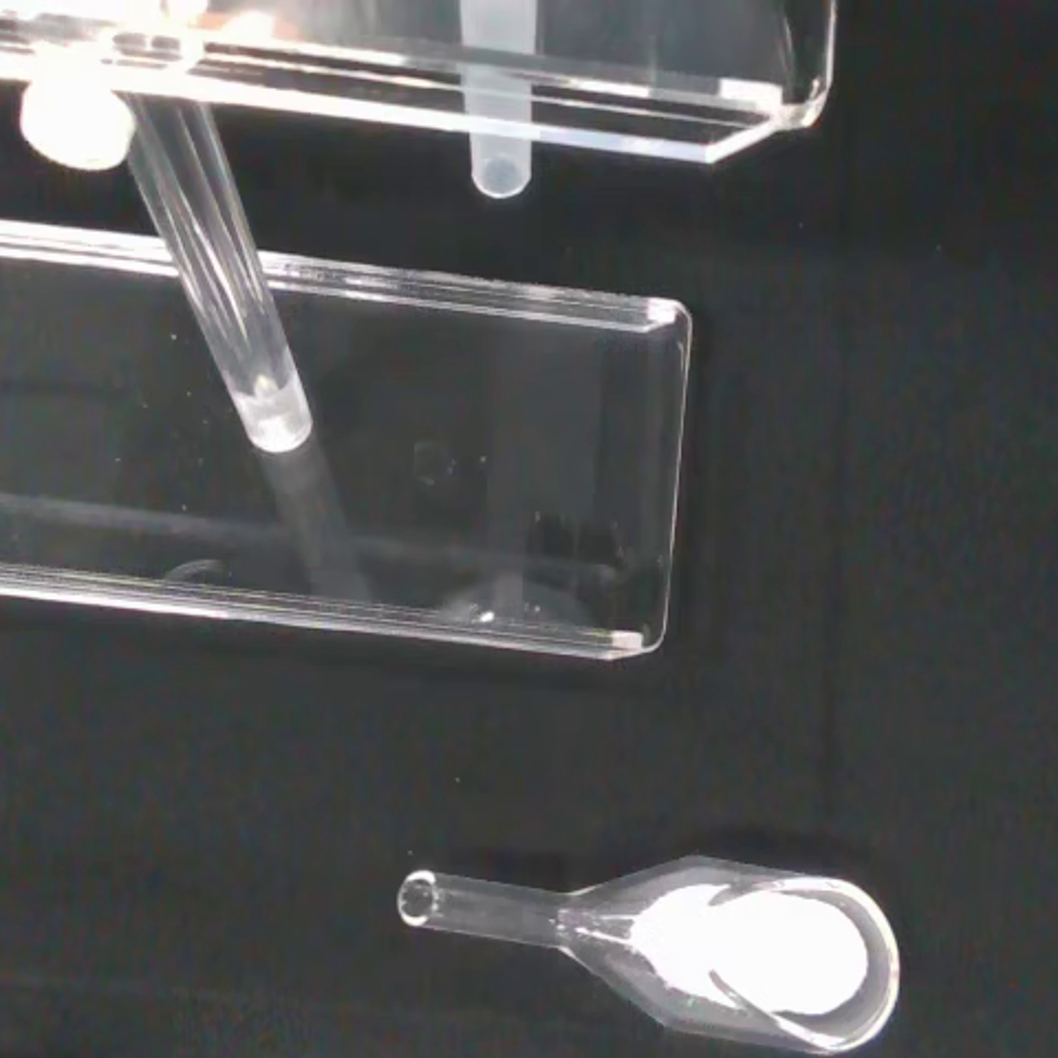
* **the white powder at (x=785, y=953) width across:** 0.8 in
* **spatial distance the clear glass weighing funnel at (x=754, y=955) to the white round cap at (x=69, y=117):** 8.3 in
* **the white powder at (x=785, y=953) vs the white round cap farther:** the white powder
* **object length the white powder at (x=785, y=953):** 2.0 in
